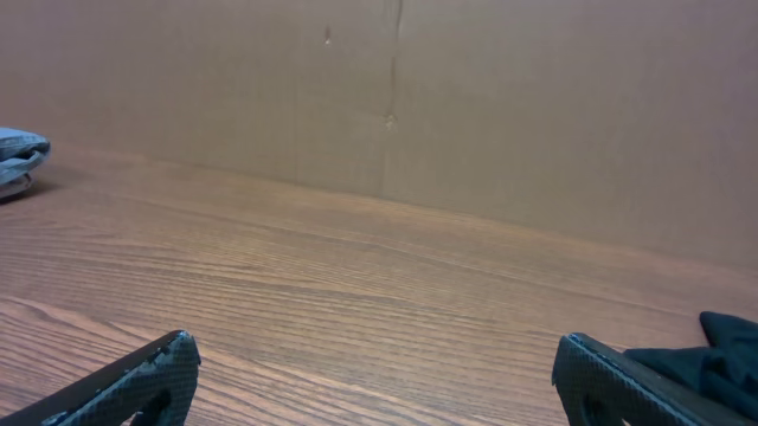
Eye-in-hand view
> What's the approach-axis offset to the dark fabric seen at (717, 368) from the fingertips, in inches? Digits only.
7
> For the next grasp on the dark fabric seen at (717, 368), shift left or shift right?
right
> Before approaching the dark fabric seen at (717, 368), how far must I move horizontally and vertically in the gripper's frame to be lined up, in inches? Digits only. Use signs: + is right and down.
(11, 7)
